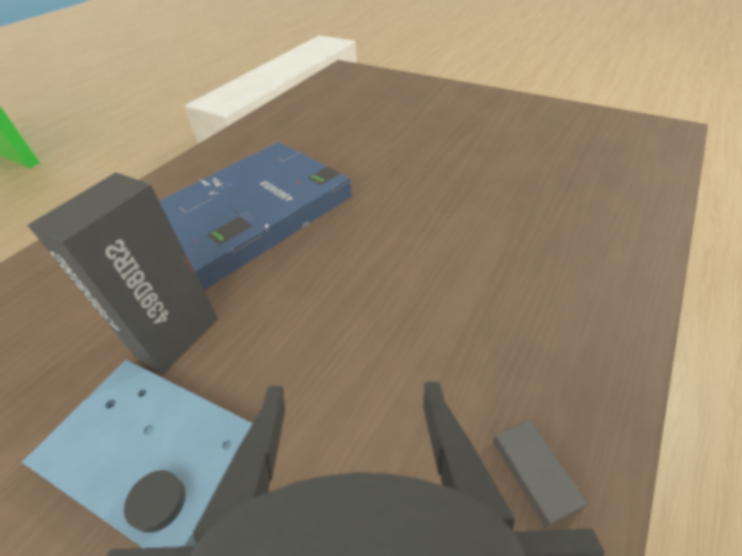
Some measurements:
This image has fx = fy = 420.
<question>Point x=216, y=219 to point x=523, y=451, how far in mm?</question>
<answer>347</answer>
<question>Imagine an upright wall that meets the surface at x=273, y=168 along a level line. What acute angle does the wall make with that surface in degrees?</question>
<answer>90</answer>
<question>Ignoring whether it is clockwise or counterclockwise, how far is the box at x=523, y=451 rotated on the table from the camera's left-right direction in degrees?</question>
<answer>69</answer>
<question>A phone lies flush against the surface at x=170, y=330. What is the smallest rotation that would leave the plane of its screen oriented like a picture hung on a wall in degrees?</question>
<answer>0</answer>
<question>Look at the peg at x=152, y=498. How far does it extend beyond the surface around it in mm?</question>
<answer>9</answer>
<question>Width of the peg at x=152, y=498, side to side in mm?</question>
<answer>33</answer>
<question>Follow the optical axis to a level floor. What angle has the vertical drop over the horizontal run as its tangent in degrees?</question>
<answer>46</answer>
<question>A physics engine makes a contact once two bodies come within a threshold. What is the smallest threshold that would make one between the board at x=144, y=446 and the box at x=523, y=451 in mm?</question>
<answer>156</answer>
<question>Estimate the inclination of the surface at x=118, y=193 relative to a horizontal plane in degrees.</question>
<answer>1</answer>
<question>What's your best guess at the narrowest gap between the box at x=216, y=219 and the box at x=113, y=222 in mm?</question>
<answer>20</answer>
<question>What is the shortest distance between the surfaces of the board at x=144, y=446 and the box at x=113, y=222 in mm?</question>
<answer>6</answer>
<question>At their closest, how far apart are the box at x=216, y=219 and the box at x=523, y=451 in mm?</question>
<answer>276</answer>
